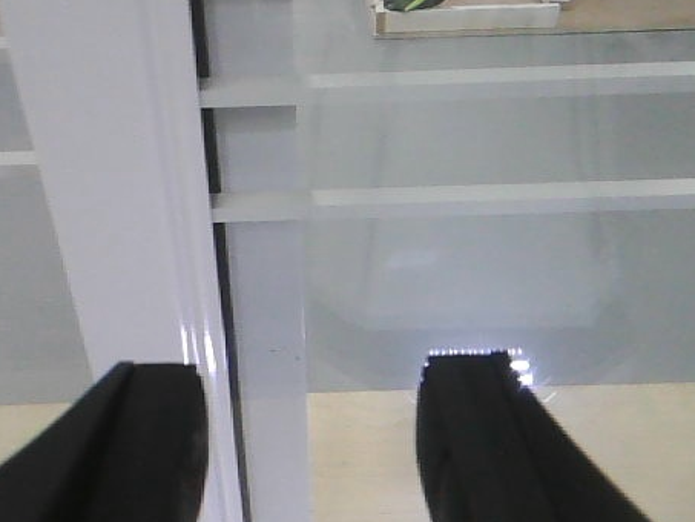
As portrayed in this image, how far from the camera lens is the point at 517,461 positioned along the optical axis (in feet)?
0.294

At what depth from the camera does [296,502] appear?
548 millimetres

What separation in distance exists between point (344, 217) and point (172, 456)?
309 mm

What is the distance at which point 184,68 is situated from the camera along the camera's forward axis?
1.044 ft

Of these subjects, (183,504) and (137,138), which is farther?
(137,138)

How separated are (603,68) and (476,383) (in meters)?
0.272

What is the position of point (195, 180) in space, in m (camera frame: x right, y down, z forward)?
(-0.071, -0.038, 0.351)

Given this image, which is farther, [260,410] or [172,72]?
[260,410]

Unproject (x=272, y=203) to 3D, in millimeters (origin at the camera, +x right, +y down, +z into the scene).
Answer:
(-38, -29, 378)

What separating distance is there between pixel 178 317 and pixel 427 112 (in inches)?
6.69

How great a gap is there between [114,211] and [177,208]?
0.040 m

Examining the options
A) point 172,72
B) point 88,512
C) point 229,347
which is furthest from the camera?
point 229,347

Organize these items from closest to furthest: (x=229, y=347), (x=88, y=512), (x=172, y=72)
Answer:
(x=88, y=512) → (x=172, y=72) → (x=229, y=347)

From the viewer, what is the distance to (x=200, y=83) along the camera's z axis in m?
0.328

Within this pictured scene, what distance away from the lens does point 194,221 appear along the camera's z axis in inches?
14.36

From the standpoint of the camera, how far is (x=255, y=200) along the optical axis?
1.230 feet

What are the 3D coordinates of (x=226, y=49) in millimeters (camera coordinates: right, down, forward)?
(-53, -92, 323)

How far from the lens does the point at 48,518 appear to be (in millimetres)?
75

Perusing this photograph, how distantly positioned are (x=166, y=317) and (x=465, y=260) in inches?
7.04

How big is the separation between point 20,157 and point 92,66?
0.072 metres

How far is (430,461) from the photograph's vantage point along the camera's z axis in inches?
4.07

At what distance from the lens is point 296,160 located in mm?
367

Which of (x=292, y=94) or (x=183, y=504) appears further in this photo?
(x=292, y=94)
